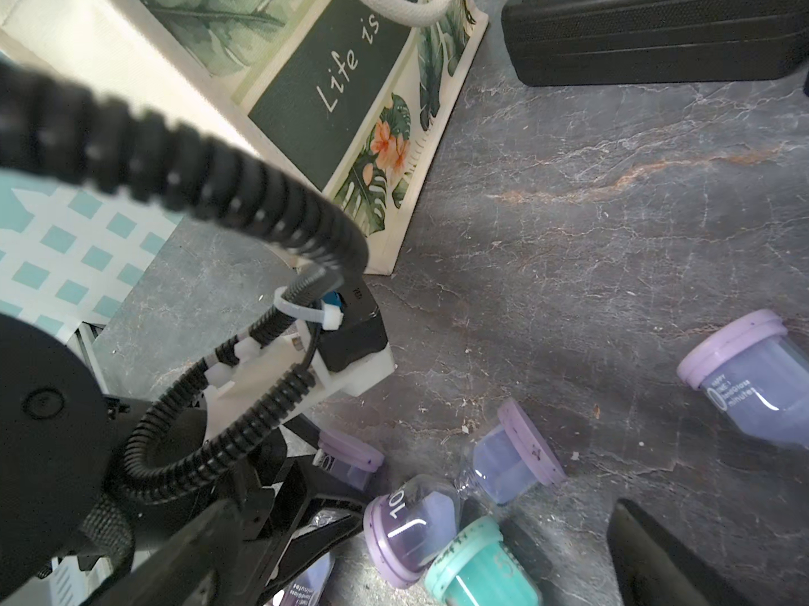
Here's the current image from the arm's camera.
<question>The teal hourglass on the left side of the tool?</question>
<answer>no</answer>
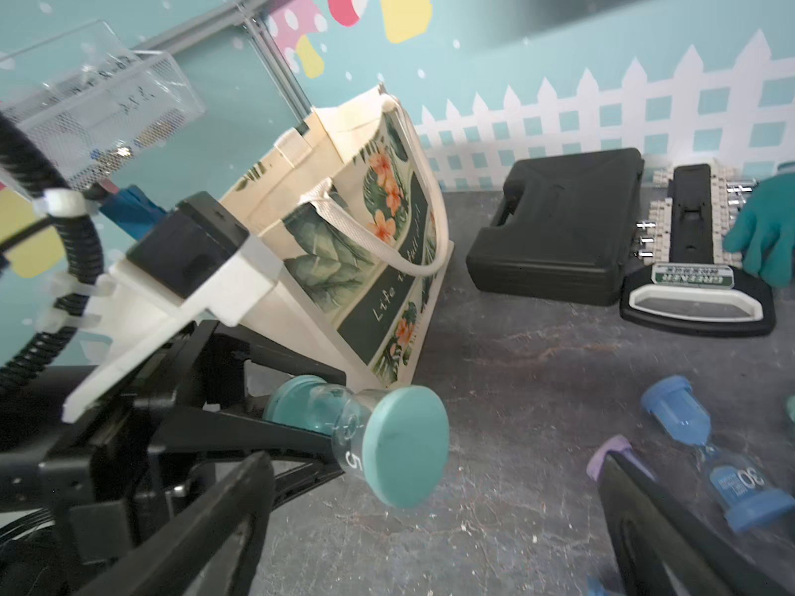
<question>The blue hourglass at pixel (737, 485) on the left side of the tool?</question>
<answer>no</answer>
